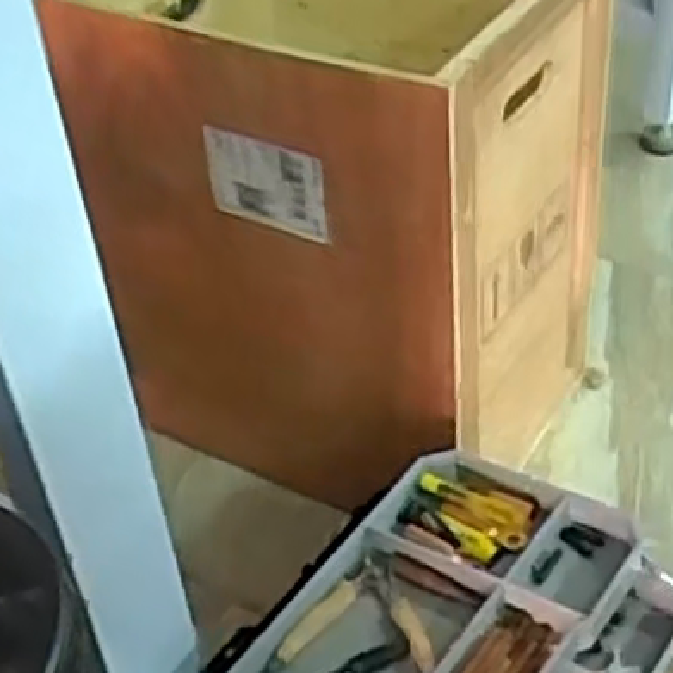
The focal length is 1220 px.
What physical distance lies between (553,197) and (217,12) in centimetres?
34.7

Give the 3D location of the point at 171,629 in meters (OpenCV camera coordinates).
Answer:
(-0.113, 0.201, 0.837)

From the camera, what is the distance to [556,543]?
84.6cm

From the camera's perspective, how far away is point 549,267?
1066 mm

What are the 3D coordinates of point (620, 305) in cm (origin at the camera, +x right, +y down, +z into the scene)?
(30.7, -3.3, 130.8)

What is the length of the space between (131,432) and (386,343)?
0.281m

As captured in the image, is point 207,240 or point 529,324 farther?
point 529,324

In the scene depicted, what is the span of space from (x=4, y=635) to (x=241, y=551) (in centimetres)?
71.3

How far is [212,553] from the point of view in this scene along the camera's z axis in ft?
3.624

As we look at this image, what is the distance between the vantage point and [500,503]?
877 mm

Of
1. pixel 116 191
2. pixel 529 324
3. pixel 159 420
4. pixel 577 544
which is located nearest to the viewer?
pixel 577 544

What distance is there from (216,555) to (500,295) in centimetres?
35.4

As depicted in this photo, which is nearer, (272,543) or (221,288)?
(221,288)

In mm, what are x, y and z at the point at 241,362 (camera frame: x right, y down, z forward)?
(-79, 22, 1015)

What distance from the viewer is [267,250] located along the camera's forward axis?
3.072 feet

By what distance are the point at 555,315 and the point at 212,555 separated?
38.5 cm

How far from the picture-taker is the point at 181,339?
1.023 meters

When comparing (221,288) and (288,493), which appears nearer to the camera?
(221,288)

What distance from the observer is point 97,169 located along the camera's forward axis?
94.4 centimetres

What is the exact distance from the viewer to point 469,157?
0.837 meters

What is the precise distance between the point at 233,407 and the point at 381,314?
0.640ft

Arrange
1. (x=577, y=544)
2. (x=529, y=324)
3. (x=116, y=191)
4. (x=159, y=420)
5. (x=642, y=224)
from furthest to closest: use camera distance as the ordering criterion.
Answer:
(x=642, y=224)
(x=159, y=420)
(x=529, y=324)
(x=116, y=191)
(x=577, y=544)

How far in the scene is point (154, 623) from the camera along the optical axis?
0.826 m
